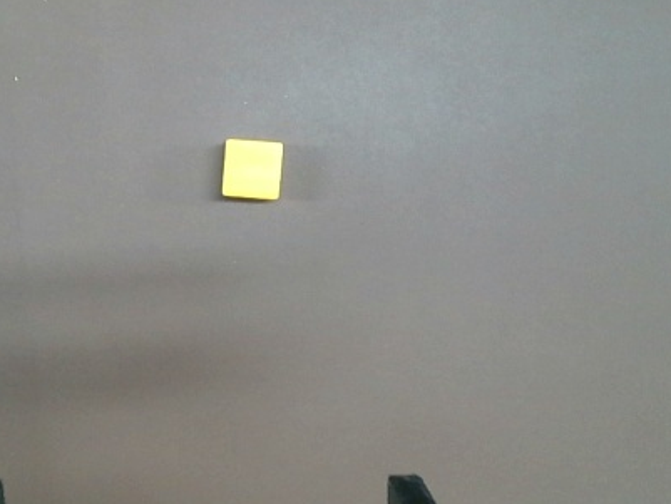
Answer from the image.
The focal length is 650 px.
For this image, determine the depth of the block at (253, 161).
The camera is 56.8 cm from the block at (253, 161).
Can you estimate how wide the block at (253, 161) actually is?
Approximately 4.8 cm.
